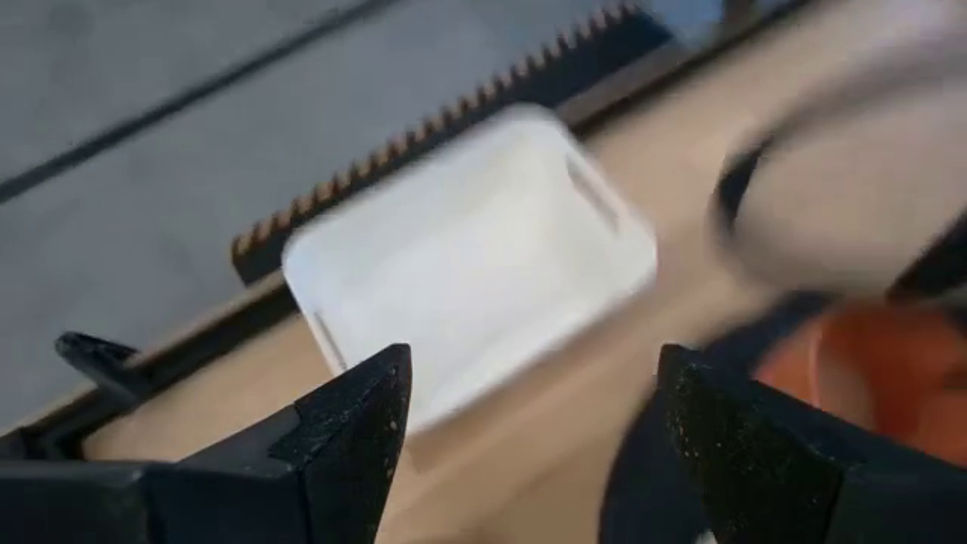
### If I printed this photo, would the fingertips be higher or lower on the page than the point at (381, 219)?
lower

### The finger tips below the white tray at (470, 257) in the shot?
yes

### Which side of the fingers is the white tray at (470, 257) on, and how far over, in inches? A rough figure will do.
left 1 in

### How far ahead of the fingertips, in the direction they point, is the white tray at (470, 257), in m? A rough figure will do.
0.26 m

